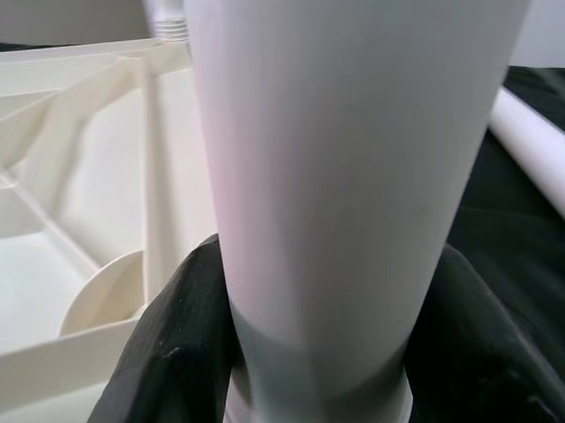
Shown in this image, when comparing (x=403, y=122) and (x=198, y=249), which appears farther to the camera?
(x=198, y=249)

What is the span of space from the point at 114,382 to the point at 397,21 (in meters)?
0.065

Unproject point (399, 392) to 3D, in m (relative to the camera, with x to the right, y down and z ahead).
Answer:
(0.022, 0.035, 0.067)

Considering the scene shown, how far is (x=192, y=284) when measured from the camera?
0.063 meters

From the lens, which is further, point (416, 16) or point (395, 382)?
point (395, 382)

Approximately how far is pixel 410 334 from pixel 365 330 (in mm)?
12

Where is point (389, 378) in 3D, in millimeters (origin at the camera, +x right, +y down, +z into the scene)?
(19, 31, 63)

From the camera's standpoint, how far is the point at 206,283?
63 millimetres

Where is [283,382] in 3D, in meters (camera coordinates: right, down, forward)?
(0.000, 0.030, 0.061)

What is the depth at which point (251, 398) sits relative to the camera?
6.7 centimetres

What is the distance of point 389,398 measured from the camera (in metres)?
0.065

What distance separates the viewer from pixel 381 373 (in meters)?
0.061

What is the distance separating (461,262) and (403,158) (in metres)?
0.026

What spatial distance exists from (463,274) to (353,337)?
0.023 m

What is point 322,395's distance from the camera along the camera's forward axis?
61 mm

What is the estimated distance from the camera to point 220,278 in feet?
0.212

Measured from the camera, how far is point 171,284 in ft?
0.215

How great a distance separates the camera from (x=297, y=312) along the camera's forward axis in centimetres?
5.4

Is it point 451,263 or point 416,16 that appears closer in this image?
point 416,16
